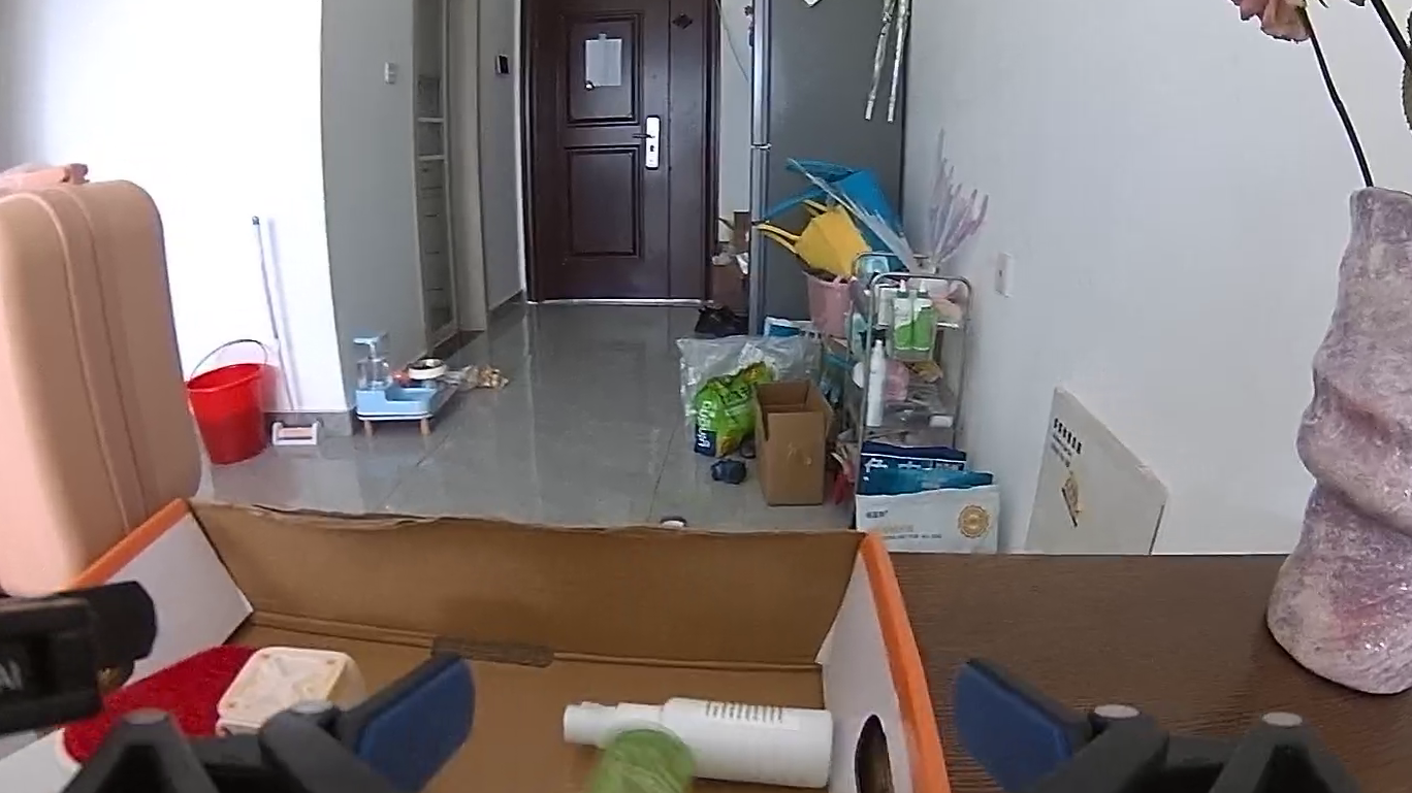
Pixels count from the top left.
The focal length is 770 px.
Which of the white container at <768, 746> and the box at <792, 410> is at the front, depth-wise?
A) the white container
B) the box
A) the white container

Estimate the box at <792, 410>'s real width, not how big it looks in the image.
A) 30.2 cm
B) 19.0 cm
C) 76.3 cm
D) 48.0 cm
B) 19.0 cm

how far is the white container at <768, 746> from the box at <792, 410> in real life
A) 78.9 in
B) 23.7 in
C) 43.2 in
A) 78.9 in

